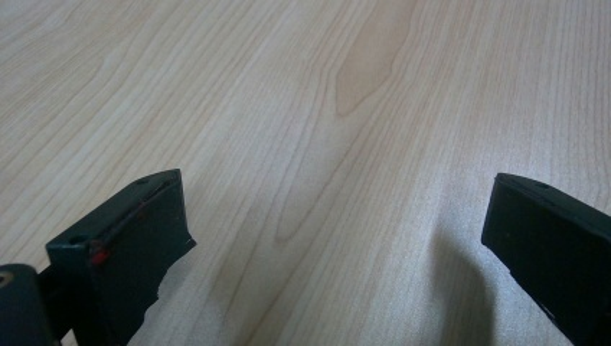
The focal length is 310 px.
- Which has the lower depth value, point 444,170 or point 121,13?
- point 444,170
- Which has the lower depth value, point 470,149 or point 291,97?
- point 470,149
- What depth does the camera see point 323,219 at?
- 0.113 m
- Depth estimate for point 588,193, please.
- 0.109 m
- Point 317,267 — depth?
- 0.105 m
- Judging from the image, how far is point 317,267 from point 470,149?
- 0.075 m
